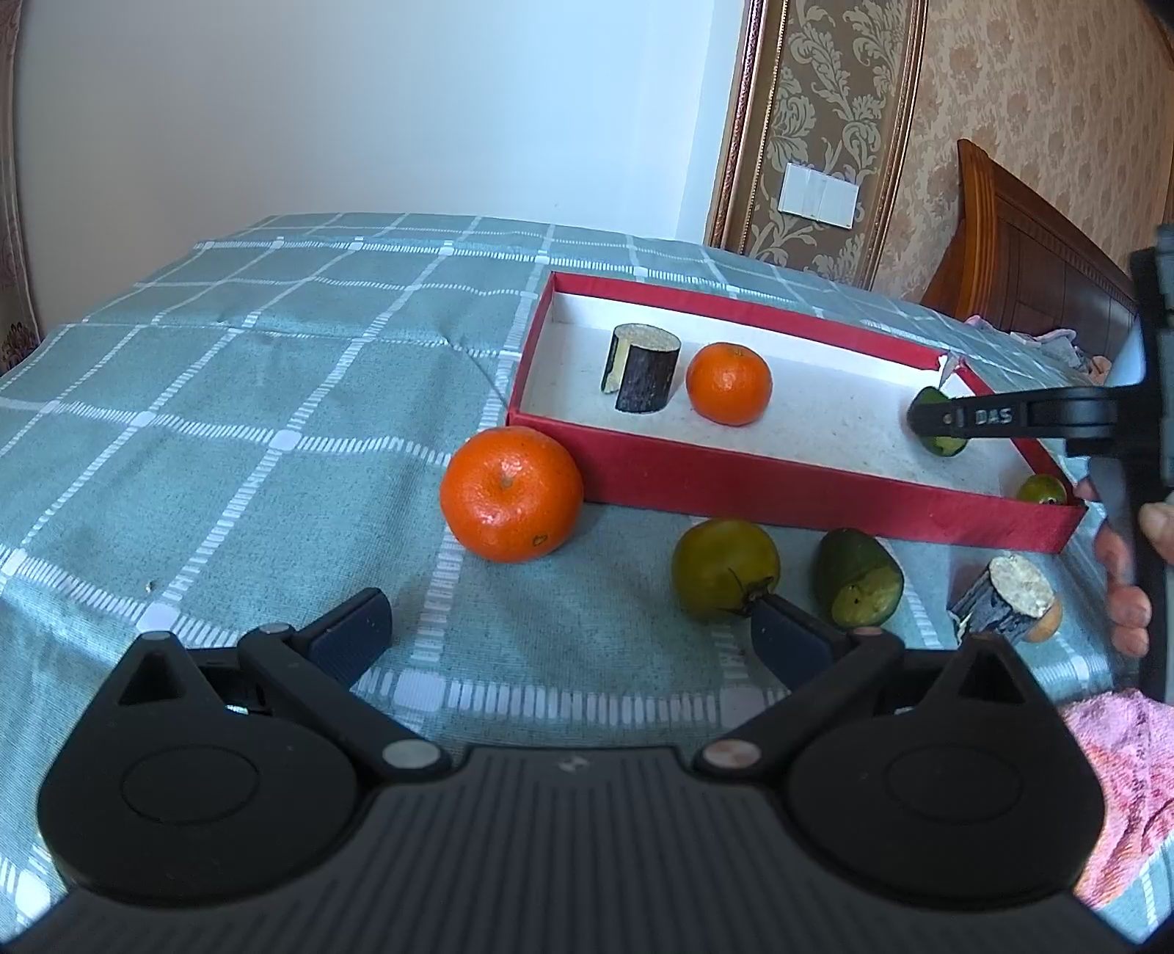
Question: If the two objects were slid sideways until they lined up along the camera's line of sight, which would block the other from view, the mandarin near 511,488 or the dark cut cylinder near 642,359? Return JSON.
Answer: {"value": "the mandarin"}

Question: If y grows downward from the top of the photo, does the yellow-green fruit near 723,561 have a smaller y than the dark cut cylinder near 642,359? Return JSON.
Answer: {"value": "no"}

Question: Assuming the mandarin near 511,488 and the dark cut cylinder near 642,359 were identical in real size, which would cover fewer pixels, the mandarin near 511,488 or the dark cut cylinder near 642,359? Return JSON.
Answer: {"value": "the dark cut cylinder"}

